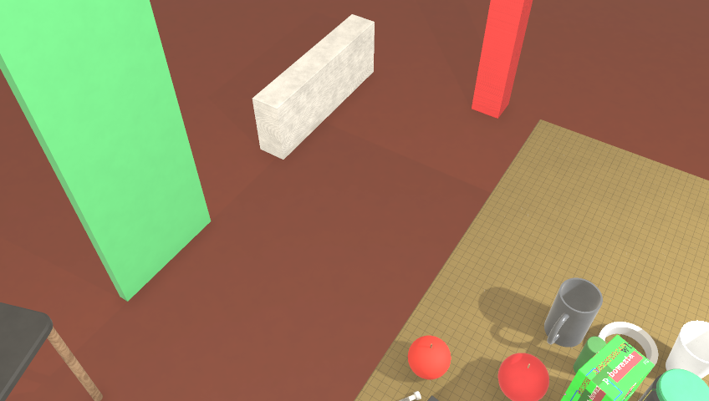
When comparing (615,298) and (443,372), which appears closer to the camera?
(443,372)

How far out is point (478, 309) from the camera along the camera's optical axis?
1.108 m

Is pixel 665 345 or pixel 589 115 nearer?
pixel 665 345

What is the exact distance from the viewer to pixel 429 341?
0.994m

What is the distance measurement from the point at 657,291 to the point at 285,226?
1536 millimetres

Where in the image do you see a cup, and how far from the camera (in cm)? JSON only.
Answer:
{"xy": [696, 345], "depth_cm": 101.3}

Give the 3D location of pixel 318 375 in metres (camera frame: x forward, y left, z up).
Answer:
(1.994, 0.116, -0.573)

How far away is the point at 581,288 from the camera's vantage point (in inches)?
40.67

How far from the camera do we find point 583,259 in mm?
1182

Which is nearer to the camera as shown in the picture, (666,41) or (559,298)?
(559,298)

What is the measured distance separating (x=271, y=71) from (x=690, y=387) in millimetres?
2574

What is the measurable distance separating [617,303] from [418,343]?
398mm

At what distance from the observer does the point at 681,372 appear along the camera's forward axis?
2.980 ft

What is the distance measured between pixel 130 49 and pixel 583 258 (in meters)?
1.326

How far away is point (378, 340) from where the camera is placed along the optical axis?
2.079 metres

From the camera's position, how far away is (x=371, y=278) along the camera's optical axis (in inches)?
88.59

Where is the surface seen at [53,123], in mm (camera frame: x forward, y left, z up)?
(1606, 795, 204)

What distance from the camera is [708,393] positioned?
0.886 m
